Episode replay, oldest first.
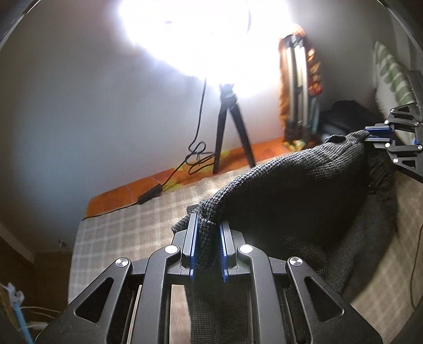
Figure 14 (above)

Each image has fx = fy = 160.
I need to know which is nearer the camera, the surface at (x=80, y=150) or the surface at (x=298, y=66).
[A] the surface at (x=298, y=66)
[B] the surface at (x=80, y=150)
[A] the surface at (x=298, y=66)
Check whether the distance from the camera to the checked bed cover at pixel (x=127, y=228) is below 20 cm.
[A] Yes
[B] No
[B] No
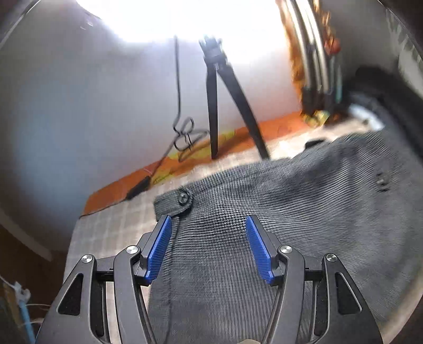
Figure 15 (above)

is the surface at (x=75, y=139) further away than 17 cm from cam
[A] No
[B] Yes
[B] Yes
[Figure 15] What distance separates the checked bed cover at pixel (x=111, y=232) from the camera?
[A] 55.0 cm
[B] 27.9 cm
[B] 27.9 cm
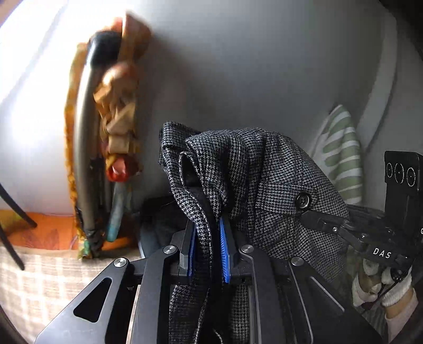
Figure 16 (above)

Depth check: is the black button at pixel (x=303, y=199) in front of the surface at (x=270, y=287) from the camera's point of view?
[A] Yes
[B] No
[B] No
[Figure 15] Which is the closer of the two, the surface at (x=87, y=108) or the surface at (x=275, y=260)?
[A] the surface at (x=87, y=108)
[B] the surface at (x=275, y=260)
[B] the surface at (x=275, y=260)
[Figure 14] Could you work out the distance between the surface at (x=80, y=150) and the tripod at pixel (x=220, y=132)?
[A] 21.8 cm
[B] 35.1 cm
[B] 35.1 cm
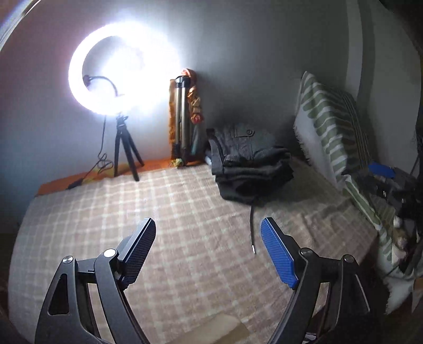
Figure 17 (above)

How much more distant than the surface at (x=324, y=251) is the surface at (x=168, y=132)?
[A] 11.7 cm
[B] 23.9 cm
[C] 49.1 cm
[B] 23.9 cm
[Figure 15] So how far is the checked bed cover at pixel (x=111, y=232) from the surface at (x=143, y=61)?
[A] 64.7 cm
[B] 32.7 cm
[B] 32.7 cm
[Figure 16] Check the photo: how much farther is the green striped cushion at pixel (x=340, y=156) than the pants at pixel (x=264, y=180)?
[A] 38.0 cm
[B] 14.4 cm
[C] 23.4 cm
[C] 23.4 cm
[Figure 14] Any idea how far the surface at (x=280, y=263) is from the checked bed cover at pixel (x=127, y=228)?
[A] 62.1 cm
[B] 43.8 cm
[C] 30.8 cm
[C] 30.8 cm
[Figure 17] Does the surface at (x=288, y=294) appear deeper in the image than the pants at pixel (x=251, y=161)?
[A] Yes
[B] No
[B] No
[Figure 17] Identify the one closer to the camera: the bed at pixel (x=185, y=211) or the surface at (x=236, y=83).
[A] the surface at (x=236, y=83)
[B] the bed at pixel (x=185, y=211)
[B] the bed at pixel (x=185, y=211)
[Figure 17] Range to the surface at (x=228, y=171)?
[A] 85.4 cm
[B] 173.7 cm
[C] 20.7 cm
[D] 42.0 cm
[D] 42.0 cm
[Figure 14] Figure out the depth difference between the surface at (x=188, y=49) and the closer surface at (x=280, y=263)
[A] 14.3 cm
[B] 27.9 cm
[A] 14.3 cm
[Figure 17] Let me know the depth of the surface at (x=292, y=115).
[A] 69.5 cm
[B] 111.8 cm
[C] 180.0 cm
[A] 69.5 cm
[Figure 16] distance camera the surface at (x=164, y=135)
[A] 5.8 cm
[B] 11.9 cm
[B] 11.9 cm
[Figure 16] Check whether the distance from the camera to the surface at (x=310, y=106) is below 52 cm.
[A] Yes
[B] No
[A] Yes
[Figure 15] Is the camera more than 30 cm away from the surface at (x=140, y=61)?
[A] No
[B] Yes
[A] No
